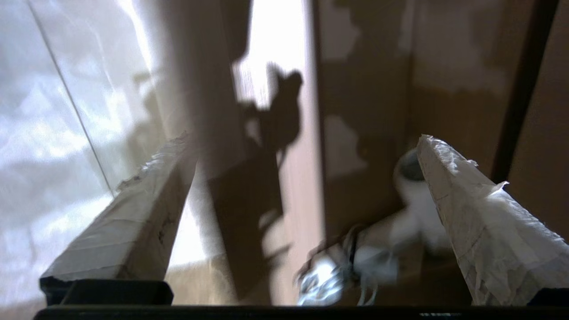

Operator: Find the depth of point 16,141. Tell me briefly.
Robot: 25.2 centimetres from the camera.
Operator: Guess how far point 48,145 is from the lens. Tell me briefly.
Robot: Depth: 26.0 centimetres.
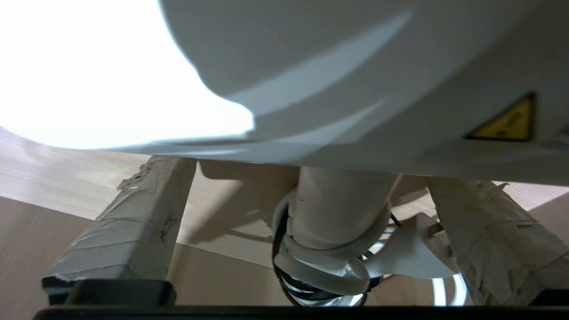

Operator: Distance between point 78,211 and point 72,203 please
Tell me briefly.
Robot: Roughly 0.6 centimetres in a straight line.
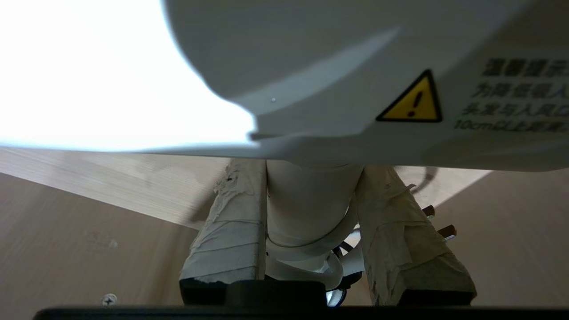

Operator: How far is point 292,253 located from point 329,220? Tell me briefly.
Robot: roughly 2.7 centimetres
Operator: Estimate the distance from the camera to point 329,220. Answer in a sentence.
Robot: That's 12.2 centimetres.
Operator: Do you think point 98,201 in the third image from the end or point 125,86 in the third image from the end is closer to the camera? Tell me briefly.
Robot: Closer: point 125,86 in the third image from the end
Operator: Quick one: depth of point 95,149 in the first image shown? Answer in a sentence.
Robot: Point 95,149 in the first image shown sits about 27.3 centimetres away.
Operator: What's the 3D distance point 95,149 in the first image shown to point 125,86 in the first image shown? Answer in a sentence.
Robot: They're about 6.9 centimetres apart.
